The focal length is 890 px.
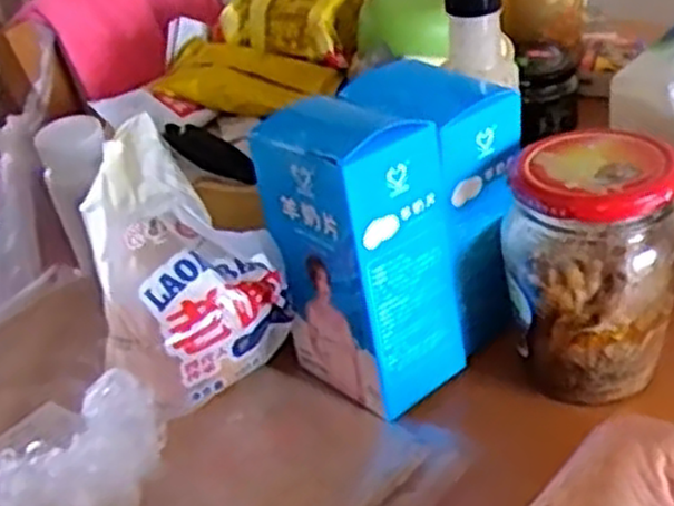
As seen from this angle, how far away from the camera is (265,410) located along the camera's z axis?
0.510 metres

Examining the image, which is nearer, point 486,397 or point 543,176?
point 543,176

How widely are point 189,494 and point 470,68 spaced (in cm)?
27.7

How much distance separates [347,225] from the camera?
425 millimetres

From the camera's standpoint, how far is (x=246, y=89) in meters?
0.614

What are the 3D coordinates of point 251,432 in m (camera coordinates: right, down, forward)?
(-0.047, 0.100, 0.495)

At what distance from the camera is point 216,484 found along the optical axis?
45.5cm

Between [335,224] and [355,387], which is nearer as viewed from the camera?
[335,224]

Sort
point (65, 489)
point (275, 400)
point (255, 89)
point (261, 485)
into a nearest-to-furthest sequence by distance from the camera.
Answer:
1. point (65, 489)
2. point (261, 485)
3. point (275, 400)
4. point (255, 89)

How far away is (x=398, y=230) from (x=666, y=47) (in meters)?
0.351

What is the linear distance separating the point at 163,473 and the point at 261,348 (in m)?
0.089

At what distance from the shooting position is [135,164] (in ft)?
1.498

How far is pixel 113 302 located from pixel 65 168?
178 millimetres

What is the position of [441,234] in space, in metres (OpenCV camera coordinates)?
(0.054, -0.010, 0.458)

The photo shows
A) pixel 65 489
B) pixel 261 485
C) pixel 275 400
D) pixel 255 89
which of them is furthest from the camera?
pixel 255 89

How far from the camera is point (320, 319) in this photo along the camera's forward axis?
1.628 feet

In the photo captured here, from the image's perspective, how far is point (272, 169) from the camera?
456 millimetres

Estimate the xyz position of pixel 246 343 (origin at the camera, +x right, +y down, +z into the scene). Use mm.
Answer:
(-49, 50, 489)

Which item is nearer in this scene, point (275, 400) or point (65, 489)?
point (65, 489)

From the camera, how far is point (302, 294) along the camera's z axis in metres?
0.496

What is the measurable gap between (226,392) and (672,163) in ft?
0.879

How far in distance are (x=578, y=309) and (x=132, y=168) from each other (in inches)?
9.34

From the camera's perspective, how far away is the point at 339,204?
424 millimetres
